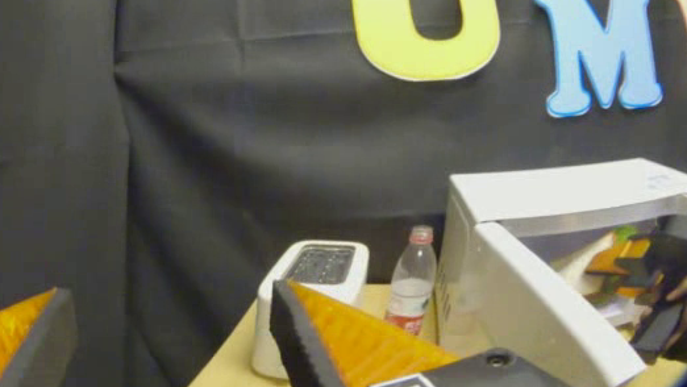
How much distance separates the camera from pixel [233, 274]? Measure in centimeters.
roughly 98 cm

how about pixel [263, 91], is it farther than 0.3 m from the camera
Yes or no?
yes

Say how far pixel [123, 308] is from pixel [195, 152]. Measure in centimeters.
roughly 45 cm

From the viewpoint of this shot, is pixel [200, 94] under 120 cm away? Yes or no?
yes

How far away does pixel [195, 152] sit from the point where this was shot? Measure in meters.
roughly 0.85 m

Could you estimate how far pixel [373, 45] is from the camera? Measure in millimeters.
roughly 797 mm

